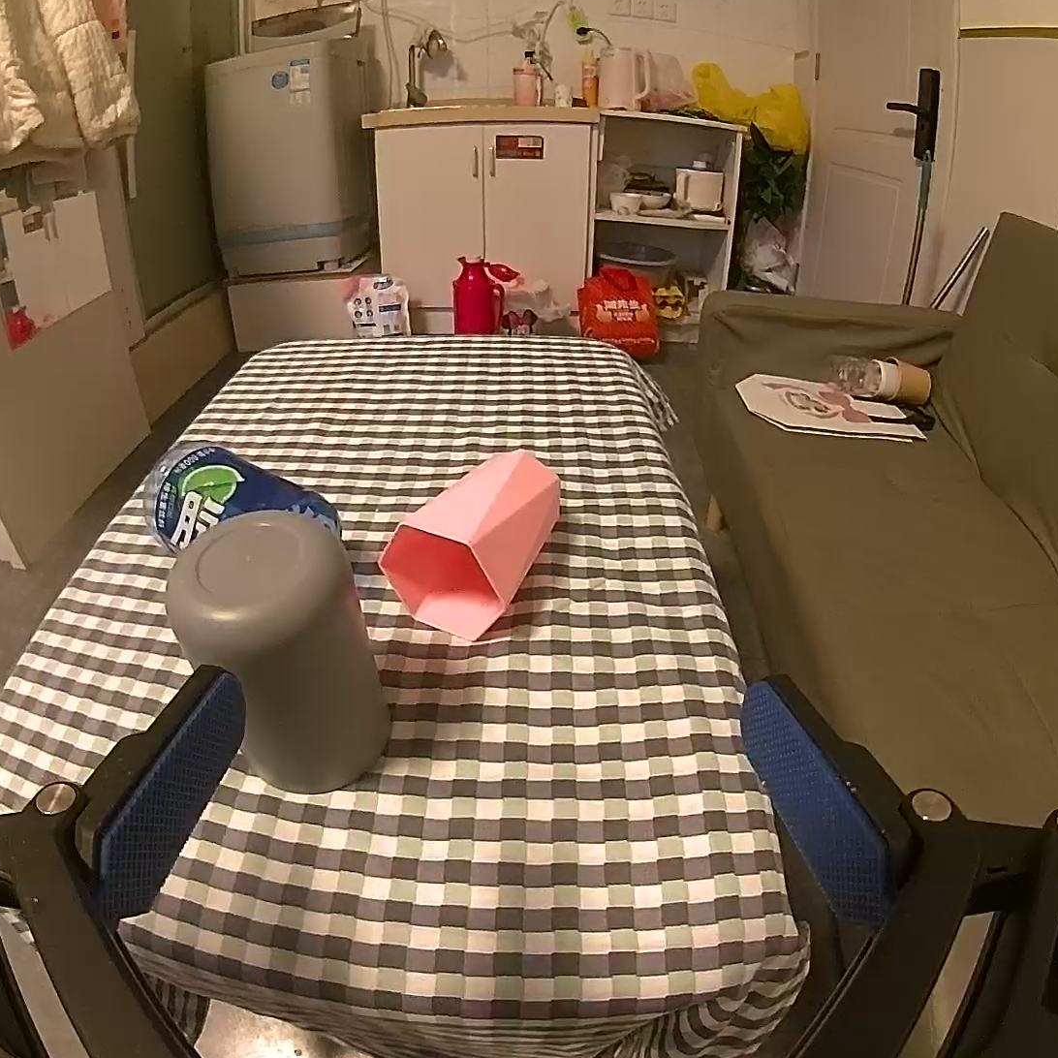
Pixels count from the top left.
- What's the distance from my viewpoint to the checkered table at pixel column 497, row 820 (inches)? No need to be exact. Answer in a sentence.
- Seen from the camera, the checkered table lies at a depth of 8 inches.
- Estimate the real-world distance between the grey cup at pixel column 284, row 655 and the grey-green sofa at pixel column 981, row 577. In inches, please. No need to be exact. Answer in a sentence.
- distance from the grey cup at pixel column 284, row 655 to the grey-green sofa is roughly 32 inches
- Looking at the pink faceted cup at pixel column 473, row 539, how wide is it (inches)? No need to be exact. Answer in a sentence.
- The real width of the pink faceted cup at pixel column 473, row 539 is roughly 2 inches.
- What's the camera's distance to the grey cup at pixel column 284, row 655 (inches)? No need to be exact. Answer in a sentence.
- Along the camera's viewing axis, the grey cup at pixel column 284, row 655 is 7 inches out.
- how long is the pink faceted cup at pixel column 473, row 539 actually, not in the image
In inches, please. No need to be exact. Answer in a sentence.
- The longest side of the pink faceted cup at pixel column 473, row 539 is approximately 4 inches.
